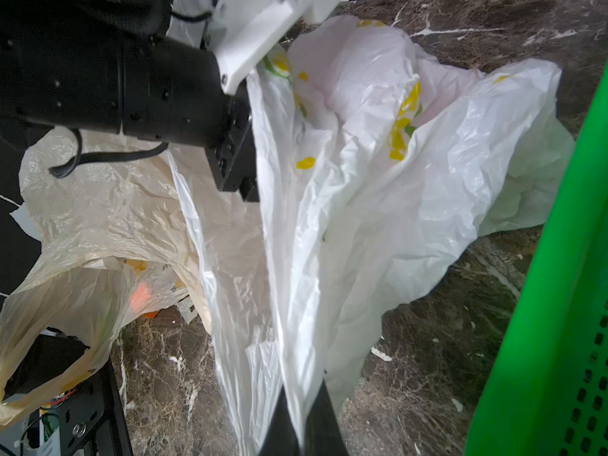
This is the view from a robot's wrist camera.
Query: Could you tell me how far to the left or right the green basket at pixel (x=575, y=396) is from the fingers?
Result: right: 0.165 m
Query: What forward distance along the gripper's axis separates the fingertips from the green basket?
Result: approx. 0.038 m
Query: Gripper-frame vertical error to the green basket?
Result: down: 0.065 m
